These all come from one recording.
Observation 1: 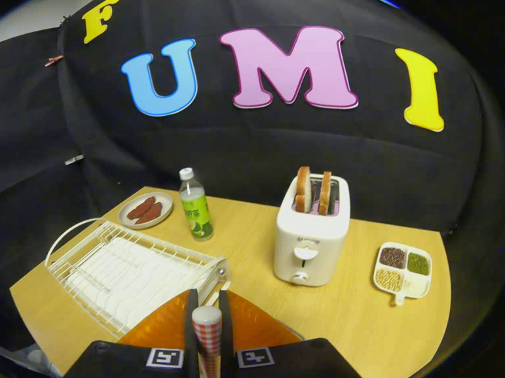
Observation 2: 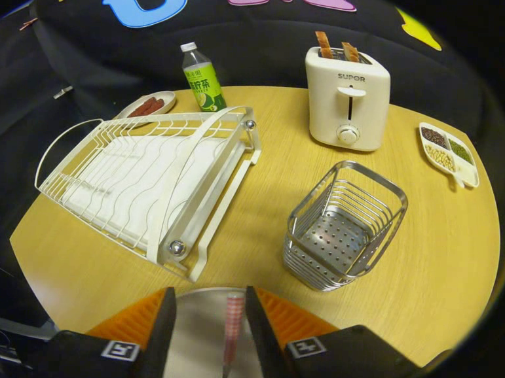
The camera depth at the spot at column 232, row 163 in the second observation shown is 302 mm.
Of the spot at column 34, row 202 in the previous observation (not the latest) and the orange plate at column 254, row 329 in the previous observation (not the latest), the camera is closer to the orange plate at column 254, row 329 in the previous observation (not the latest).
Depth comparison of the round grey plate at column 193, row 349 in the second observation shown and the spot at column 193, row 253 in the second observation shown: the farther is the spot at column 193, row 253 in the second observation shown.
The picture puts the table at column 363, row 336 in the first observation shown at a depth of 235 mm.
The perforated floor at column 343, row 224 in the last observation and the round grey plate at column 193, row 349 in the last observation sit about 222 mm from each other.
